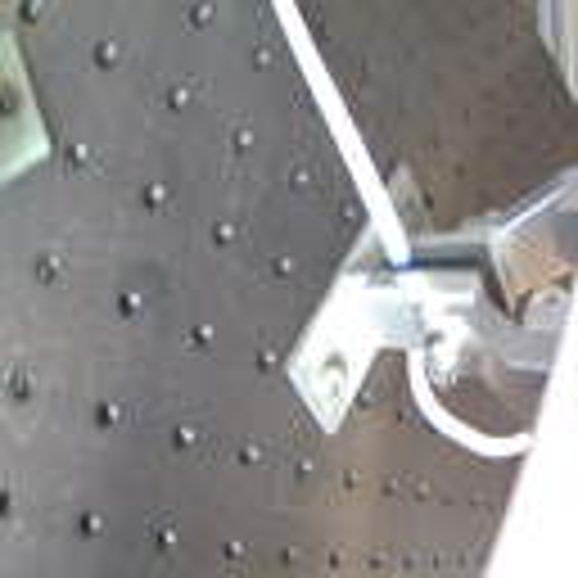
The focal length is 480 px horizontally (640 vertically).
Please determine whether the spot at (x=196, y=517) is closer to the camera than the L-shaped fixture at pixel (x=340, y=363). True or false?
true
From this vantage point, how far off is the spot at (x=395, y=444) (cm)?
20.7cm
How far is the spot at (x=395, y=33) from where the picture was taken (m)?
0.216m
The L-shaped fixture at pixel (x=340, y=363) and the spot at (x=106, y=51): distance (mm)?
120mm
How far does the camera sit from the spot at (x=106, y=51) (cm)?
13.5cm
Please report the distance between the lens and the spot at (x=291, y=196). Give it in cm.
17.6cm
